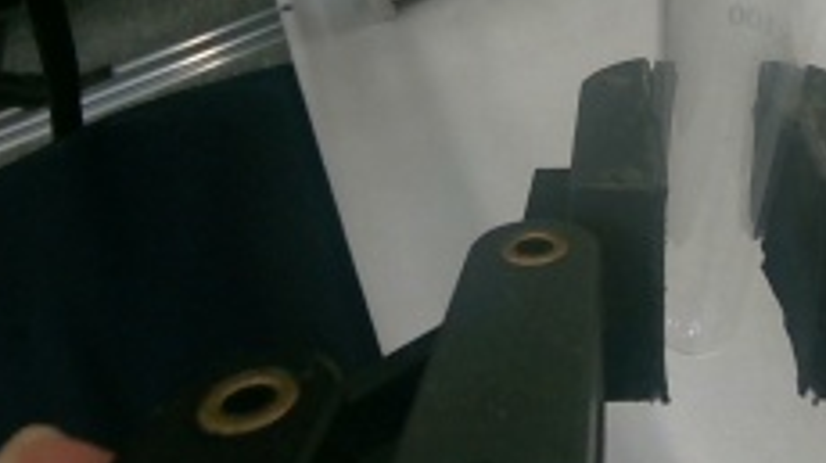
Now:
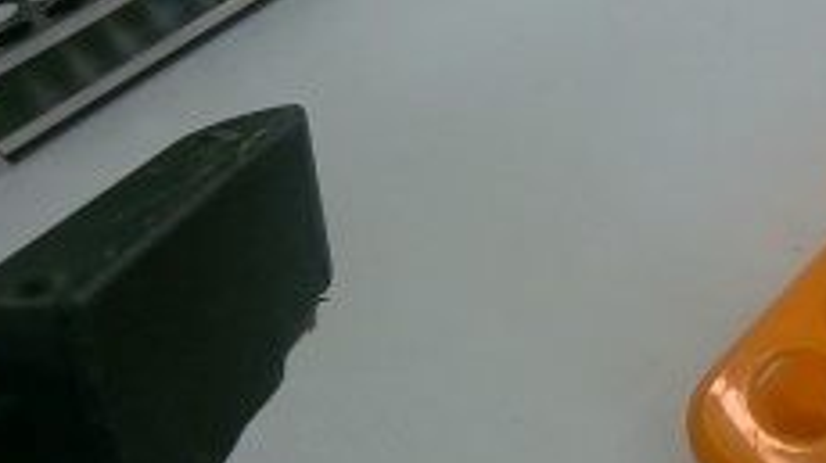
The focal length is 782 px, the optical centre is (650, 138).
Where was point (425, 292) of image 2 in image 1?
out of view
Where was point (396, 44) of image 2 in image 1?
out of view
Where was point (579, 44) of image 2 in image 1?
out of view
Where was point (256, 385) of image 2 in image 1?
on the gripper
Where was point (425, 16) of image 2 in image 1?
out of view
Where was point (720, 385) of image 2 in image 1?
out of view
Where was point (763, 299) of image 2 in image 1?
out of view
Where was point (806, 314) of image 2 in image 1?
out of view
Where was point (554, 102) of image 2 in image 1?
out of view
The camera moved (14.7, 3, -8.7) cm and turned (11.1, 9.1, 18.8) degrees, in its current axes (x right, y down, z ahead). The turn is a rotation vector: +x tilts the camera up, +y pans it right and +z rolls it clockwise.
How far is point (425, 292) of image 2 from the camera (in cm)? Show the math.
Match in image 1: out of view, so can't triangulate
Depth ≈ 24.2 cm
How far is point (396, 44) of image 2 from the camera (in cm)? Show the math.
Match in image 1: out of view, so can't triangulate
Depth ≈ 34.0 cm
